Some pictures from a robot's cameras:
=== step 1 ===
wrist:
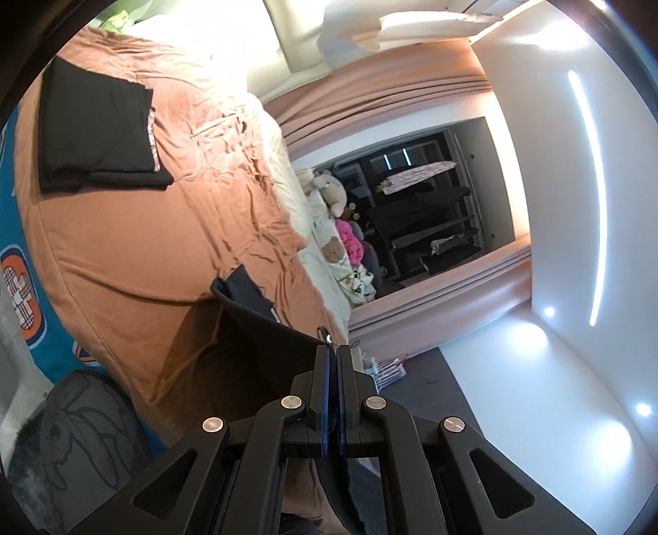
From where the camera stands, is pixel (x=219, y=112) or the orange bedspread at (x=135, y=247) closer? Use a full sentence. Comparing pixel (x=219, y=112) with the orange bedspread at (x=135, y=247), the nearer to the camera is the orange bedspread at (x=135, y=247).
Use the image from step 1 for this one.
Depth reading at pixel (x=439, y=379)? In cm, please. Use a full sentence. The distance between the camera and pixel (x=439, y=379) comes out to 194 cm.
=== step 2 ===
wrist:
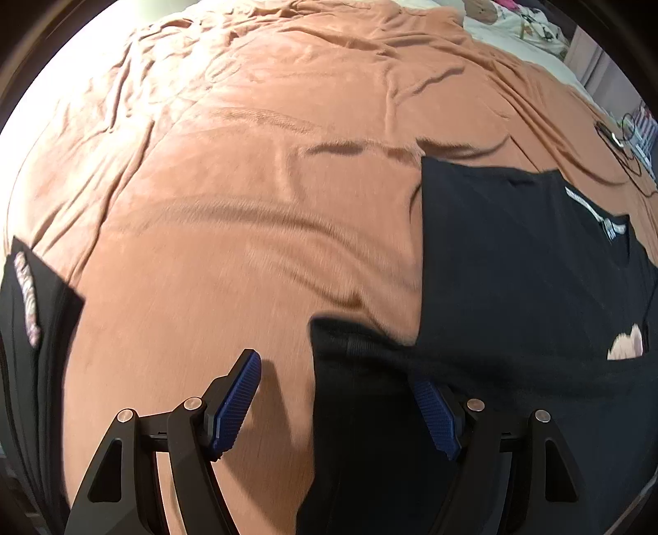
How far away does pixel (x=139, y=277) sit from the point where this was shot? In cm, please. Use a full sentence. The range from the camera to pixel (x=139, y=277) is 14 cm.
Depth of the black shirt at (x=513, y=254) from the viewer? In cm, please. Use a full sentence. The black shirt at (x=513, y=254) lies at roughly 14 cm from the camera.
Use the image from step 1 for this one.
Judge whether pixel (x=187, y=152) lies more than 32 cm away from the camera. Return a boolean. true
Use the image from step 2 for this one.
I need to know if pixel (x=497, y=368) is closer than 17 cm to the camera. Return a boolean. true
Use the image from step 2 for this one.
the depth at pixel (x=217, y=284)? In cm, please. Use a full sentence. Pixel (x=217, y=284) appears at a camera distance of 14 cm.
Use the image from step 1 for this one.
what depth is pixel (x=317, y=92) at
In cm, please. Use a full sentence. The distance between the camera and pixel (x=317, y=92) comes out to 141 cm.
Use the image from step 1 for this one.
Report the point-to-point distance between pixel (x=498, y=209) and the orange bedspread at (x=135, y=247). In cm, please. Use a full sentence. Measured in 3D, the distance from pixel (x=498, y=209) to the orange bedspread at (x=135, y=247) is 273 cm.
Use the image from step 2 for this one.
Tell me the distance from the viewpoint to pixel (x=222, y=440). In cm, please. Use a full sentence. The estimated depth of pixel (x=222, y=440) from the camera is 6 cm.
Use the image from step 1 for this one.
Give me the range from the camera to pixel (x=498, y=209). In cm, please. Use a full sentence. The range from the camera to pixel (x=498, y=209) is 205 cm.
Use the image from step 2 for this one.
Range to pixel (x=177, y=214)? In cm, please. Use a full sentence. Pixel (x=177, y=214) has a depth from the camera of 15 cm.
